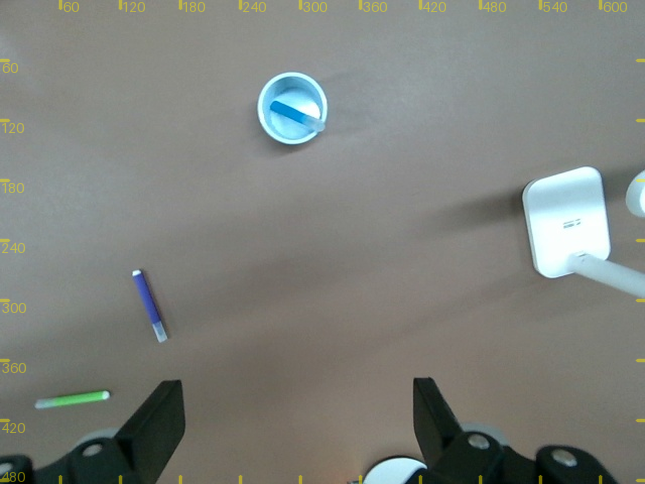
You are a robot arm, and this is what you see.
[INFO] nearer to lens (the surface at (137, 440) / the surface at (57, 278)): surface at (137, 440)
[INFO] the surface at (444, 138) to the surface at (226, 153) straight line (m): 0.345
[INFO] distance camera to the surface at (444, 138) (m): 0.612
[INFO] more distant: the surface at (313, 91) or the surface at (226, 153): surface at (226, 153)
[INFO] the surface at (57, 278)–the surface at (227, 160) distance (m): 0.360
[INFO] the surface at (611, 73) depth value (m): 0.590
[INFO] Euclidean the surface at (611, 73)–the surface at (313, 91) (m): 0.458
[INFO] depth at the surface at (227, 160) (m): 0.618
